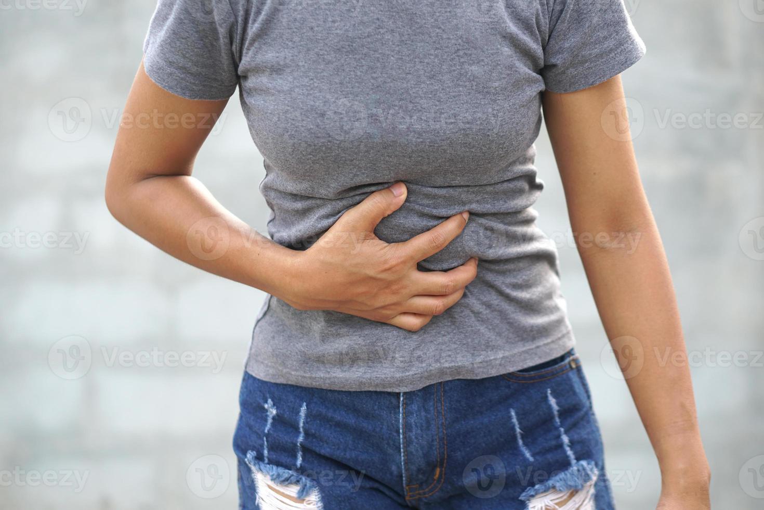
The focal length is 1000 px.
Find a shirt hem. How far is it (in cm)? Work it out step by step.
Position in the image: (418, 376)
Endpoints: (253, 376), (574, 344)
Span in the image = √((574 − 253)² + (376 − 344)²) = 323 px
Physical span ≈ 31.0 cm
Distance from the camera = focal length × physical span ÷ span in the image = 1000 × 31.0 ÷ 323 = 96.0 cm
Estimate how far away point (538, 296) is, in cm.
100.8
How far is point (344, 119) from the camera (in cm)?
90.5
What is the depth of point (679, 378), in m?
1.014
